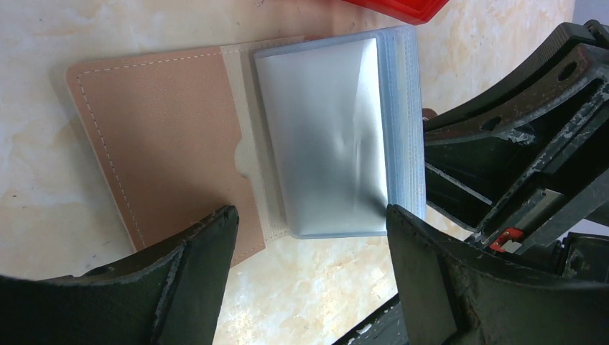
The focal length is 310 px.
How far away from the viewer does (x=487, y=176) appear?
0.17m

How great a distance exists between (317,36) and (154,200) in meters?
0.12

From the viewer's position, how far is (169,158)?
132 millimetres

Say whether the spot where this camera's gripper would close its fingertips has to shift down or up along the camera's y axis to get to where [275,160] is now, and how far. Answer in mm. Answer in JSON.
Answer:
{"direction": "up", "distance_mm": 26}

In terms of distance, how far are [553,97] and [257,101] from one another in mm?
126

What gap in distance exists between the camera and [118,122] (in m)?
0.12

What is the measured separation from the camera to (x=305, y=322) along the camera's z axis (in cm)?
20.7

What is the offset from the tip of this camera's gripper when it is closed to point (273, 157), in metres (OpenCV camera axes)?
(-0.020, -0.027, 0.018)

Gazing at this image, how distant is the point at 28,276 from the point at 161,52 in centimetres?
9.4

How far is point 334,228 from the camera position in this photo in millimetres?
162

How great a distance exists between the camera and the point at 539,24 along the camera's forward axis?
0.40 metres

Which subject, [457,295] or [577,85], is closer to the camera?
[457,295]

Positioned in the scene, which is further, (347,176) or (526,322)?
(347,176)

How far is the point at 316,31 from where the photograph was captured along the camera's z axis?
17.0 cm

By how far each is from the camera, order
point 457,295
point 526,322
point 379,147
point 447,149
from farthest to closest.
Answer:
point 447,149 > point 379,147 > point 457,295 > point 526,322

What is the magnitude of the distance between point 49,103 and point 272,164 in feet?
0.31

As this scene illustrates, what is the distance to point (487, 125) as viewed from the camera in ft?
0.48

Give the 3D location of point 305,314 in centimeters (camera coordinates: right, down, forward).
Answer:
(-0.3, 9.5, 20.6)

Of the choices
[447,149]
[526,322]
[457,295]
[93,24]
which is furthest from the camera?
[447,149]

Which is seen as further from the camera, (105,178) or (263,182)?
(263,182)

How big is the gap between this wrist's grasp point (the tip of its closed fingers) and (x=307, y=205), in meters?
0.01

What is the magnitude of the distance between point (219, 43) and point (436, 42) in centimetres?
18.9

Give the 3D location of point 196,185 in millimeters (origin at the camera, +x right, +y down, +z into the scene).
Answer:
(-52, 6, 142)

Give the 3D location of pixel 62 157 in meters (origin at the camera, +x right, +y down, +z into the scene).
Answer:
(-0.087, -0.005, 0.108)

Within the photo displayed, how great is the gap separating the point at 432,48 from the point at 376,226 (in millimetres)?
169

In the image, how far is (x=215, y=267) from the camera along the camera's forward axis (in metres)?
0.12

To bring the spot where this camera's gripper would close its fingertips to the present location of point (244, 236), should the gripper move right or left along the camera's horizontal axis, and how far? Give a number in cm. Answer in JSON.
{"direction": "left", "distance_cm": 3.4}
